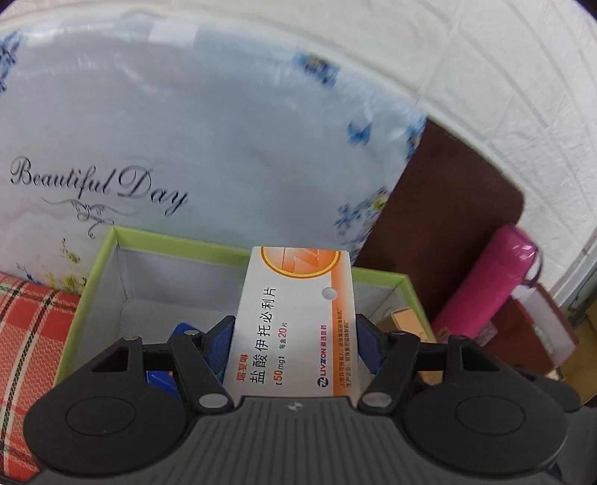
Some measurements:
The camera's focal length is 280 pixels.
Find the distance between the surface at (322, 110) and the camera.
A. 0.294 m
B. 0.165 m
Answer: B
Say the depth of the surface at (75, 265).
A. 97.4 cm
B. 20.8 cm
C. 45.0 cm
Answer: B
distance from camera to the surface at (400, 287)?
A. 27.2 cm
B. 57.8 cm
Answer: A
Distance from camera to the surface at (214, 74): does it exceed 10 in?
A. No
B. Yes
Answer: A
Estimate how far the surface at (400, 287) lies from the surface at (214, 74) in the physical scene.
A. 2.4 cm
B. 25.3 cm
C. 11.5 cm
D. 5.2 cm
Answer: B
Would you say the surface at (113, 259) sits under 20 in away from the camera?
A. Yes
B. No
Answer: A
